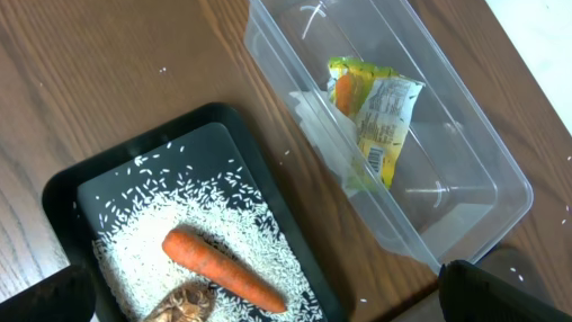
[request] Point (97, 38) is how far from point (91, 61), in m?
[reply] Roughly 0.025 metres.
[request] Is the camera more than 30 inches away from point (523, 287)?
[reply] no
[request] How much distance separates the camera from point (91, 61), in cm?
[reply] It's roughly 35.8 centimetres from the lens.
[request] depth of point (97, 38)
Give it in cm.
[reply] That's 36.2 centimetres.
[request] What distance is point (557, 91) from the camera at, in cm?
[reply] Somewhere near 49.3 centimetres.
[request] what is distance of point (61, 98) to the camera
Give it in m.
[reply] It's 0.346 metres away.
